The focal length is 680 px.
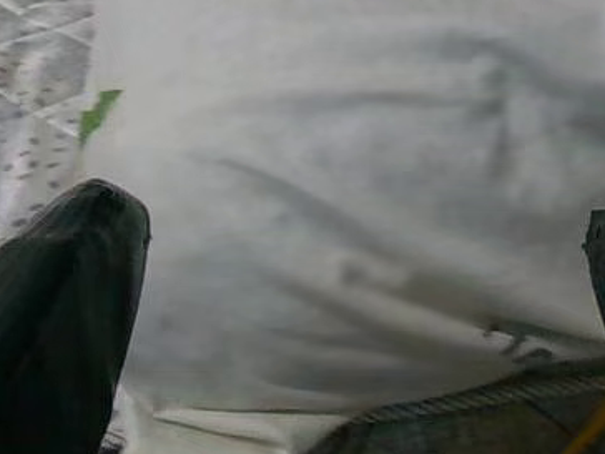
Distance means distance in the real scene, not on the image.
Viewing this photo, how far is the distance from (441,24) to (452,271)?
0.100 metres

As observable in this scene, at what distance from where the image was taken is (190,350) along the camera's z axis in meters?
0.273

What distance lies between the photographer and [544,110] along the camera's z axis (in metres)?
0.257

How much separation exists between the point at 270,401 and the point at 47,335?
0.220 meters

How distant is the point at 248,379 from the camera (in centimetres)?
27.5

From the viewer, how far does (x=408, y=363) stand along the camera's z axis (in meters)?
0.272

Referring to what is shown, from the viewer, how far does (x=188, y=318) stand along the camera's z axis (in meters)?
0.269

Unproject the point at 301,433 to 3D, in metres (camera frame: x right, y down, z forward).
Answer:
(0.000, 0.083, 0.279)

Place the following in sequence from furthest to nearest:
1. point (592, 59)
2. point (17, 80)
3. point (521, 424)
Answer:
point (17, 80) → point (521, 424) → point (592, 59)

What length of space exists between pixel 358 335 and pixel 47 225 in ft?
0.637

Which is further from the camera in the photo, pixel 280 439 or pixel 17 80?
pixel 17 80

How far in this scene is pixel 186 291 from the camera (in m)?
0.267

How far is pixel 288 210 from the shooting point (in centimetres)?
25.6

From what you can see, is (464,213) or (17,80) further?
(17,80)

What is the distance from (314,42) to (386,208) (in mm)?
78

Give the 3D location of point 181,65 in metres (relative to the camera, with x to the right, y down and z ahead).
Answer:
(-0.053, -0.072, 0.297)

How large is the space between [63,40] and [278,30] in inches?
13.22

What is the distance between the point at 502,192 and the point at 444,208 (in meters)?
0.024

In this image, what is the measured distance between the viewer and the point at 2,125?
45.6 cm

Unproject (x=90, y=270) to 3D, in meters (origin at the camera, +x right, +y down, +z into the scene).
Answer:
(-0.024, 0.005, 0.077)

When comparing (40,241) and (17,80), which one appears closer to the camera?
(40,241)

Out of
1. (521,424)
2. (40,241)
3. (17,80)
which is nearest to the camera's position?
(40,241)

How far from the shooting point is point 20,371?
0.063 meters
